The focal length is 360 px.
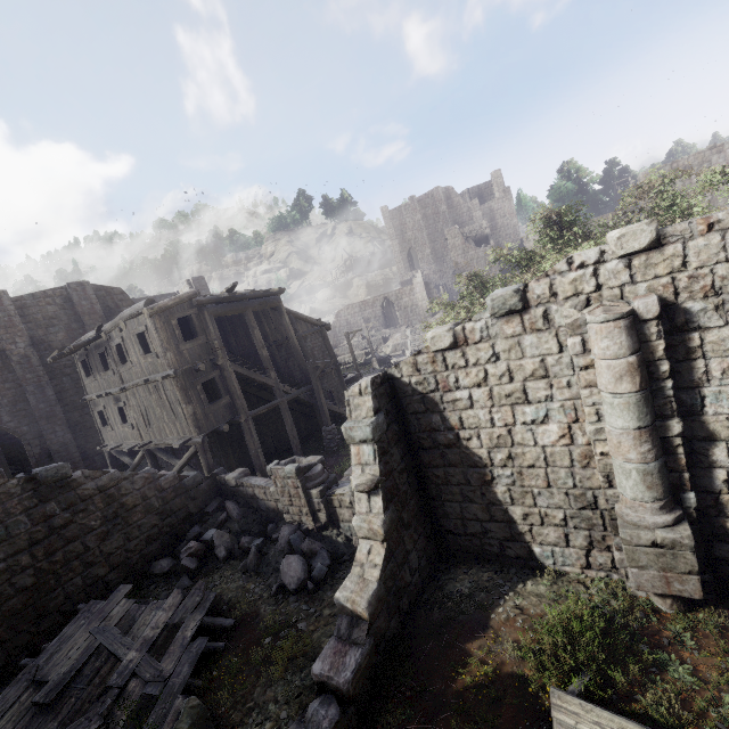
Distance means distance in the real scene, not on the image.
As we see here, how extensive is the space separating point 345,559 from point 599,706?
6883 millimetres

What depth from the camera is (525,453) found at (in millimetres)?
7738

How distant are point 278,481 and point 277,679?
527 centimetres

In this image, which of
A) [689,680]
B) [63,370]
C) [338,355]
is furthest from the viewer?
[338,355]

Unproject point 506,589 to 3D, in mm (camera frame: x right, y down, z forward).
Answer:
(3112, 4938, 8000)

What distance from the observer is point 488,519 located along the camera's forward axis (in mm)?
8656

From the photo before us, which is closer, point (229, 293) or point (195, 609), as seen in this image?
point (195, 609)

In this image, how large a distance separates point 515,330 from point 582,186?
81.3m

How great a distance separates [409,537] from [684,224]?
307 inches

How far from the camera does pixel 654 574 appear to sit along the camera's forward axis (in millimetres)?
6320

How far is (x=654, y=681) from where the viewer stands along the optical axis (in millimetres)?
5543

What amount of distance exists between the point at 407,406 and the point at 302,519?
19.2ft

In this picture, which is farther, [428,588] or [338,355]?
[338,355]

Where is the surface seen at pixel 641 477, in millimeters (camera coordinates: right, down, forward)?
(4679, 1912, 6148)

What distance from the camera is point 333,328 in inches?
1935

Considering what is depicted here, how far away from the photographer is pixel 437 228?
61.7 metres

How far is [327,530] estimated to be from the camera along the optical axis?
11.7 metres

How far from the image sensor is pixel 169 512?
512 inches

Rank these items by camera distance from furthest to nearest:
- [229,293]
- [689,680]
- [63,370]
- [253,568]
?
[63,370] → [229,293] → [253,568] → [689,680]

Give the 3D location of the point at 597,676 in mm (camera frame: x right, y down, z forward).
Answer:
(3657, 4891, 5723)

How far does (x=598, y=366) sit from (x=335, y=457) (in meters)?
13.9

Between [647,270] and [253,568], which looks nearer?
[647,270]

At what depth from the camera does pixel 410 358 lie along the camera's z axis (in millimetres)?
8508
